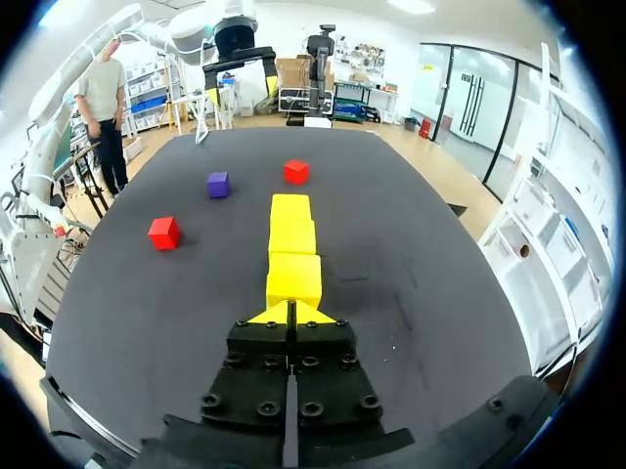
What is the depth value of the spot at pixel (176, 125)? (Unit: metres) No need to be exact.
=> 3.2m
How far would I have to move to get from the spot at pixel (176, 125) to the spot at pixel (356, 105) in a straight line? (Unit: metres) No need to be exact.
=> 3.6m
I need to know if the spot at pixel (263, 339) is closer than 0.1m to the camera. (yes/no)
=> yes
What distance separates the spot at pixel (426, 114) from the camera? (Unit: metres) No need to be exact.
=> 3.5m
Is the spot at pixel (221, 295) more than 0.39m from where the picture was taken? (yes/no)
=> no
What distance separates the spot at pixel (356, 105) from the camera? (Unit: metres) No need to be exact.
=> 3.4m
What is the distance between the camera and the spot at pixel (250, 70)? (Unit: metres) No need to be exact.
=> 3.0m
